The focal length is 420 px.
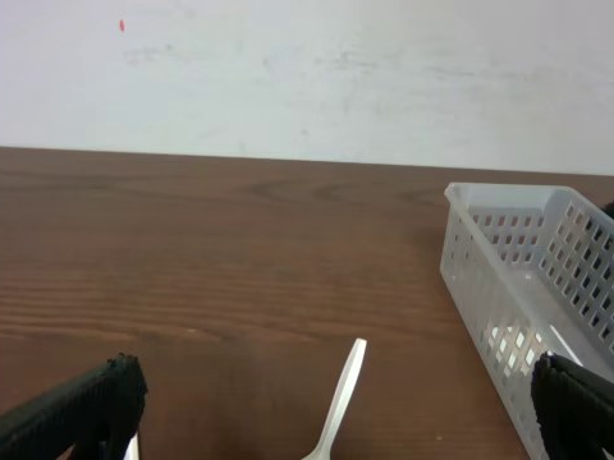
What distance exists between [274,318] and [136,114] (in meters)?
0.389

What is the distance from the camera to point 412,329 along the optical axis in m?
0.340

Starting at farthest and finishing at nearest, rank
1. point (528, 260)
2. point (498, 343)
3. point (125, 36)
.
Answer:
point (125, 36) → point (528, 260) → point (498, 343)

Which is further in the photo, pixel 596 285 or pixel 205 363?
pixel 596 285

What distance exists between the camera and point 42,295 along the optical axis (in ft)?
1.165

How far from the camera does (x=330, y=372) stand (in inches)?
11.84

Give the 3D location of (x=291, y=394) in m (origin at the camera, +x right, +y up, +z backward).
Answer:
(-0.011, -0.112, -0.284)

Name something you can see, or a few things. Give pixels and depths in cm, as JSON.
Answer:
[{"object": "white wall", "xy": [331, 77], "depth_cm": 55.1}]

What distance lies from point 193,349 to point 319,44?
403 mm

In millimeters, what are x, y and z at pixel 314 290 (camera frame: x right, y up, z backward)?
(7, -55, -375)

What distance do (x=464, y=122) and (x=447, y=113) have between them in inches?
1.25

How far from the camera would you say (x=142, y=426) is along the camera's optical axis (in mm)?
261

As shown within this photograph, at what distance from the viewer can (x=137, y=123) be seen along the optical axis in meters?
0.588

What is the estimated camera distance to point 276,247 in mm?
430

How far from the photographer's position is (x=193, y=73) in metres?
0.551

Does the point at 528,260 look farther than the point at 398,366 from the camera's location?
Yes

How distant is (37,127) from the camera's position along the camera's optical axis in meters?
0.590

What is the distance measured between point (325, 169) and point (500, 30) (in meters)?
0.293
